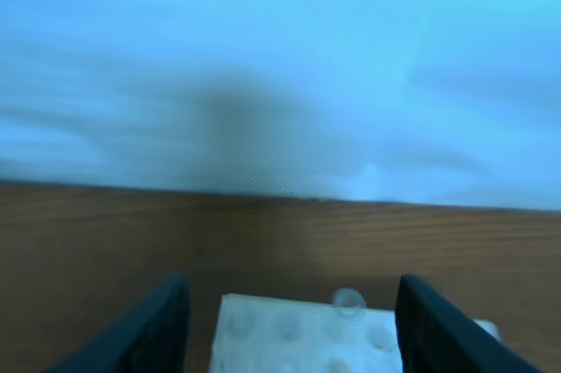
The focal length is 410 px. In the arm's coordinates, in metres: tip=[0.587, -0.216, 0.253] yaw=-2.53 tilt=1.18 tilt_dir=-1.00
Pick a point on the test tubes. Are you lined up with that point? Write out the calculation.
Test tubes: pixel (345, 297)
Going straight down, the gripper lands: below the image
Error right in the image: about 0.049 m
Error up in the image: about 0.066 m
Image right, in the arm's axes = (cos(yaw), sin(yaw)) = (cos(-2.53), sin(-2.53)) = (-0.819, -0.574)
Image up, in the arm's axes = (-sin(yaw), cos(yaw)) = (0.574, -0.819)
Move = error right * image right + error up * image up = 0.049 * (-0.819, -0.574) + 0.066 * (0.574, -0.819) = (-0.002, -0.082) m
New position = tip + move = (0.587, -0.216) + (-0.002, -0.082) = (0.585, -0.298) m
Distance to move = sqrt((-0.002)^2 + (-0.082)^2) = 0.082 m
Lined up (within 0.02 m)? 0.082 >= 0.02, so no
